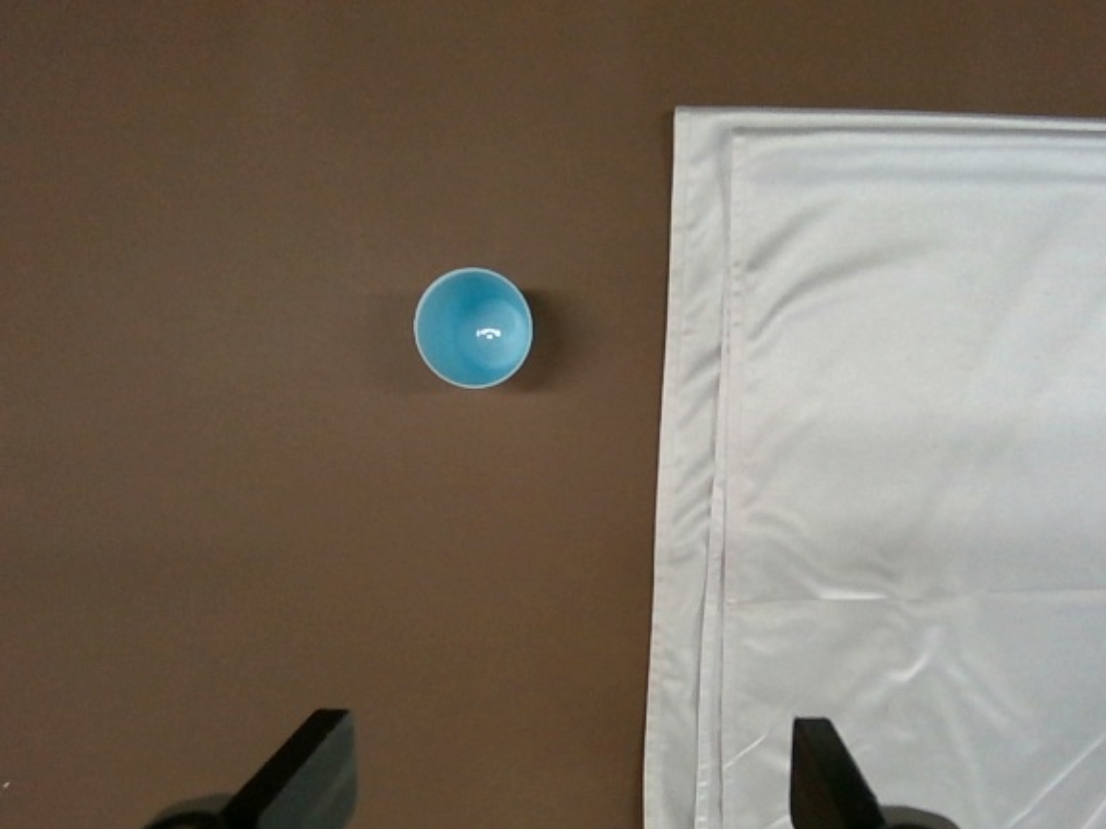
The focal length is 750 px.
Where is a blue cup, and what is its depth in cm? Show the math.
Location: (474, 326)
Opposite edges: (474, 268), (474, 387)
Apparent span = 387 - 268 = 119 px
Actual span: about 7.9 cm
Distance from the camera = focal length * actual span / apparent span = 750 * 7.9 / 119 = 49.8 cm
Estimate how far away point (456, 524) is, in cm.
57.9
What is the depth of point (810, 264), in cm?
55.6
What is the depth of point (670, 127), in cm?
54.4
